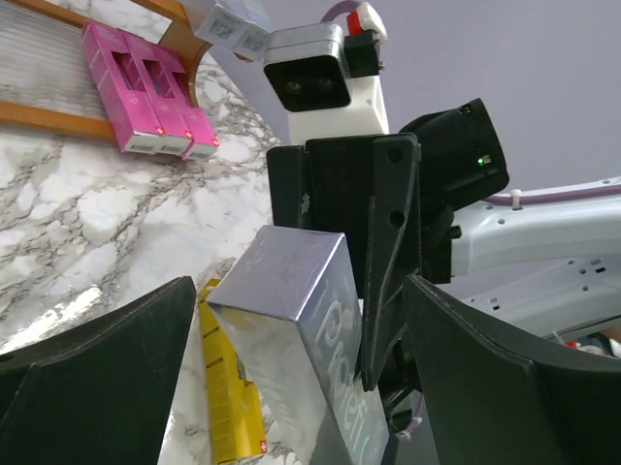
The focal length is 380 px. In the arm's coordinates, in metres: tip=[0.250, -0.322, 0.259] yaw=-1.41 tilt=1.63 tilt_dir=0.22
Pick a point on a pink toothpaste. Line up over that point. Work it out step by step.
Pink toothpaste: at (137, 125)
Spot straight below the gripper: (296, 284)
Error right in the picture ≈ -0.076 m
Error up in the picture ≈ 0.260 m
Picture right, in the arm's axes = (cos(yaw), sin(yaw)) = (cos(-1.41), sin(-1.41)) = (0.160, -0.987)
Picture up, in the arm's axes = (-sin(yaw), cos(yaw)) = (0.987, 0.160)
Move = error right × picture right + error up × picture up = -0.076 × (0.160, -0.987) + 0.260 × (0.987, 0.160) = (0.244, 0.117) m
Goal = tip + move = (0.250, -0.322) + (0.244, 0.117) = (0.494, -0.205) m
Length of the move = √(0.244² + 0.117²) = 0.271 m
Already lined up (within 0.02 m)? 0.271 ≥ 0.02, so no
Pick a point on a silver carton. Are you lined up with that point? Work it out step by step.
Silver carton: at (285, 304)
Spot straight below the gripper: (296, 284)
Error right in the picture ≈ -0.014 m
Error up in the picture ≈ -0.021 m
Picture right, in the arm's axes = (cos(yaw), sin(yaw)) = (cos(-1.41), sin(-1.41)) = (0.160, -0.987)
Picture up, in the arm's axes = (-sin(yaw), cos(yaw)) = (0.987, 0.160)
Move = error right × picture right + error up × picture up = -0.014 × (0.160, -0.987) + (-0.021) × (0.987, 0.160) = (-0.023, 0.010) m
Goal = tip + move = (0.250, -0.322) + (-0.023, 0.010) = (0.227, -0.312) m
Length of the move = √((-0.023)² + 0.010²) = 0.025 m
Lined up (within 0.02 m)? 0.025 ≥ 0.02, so no
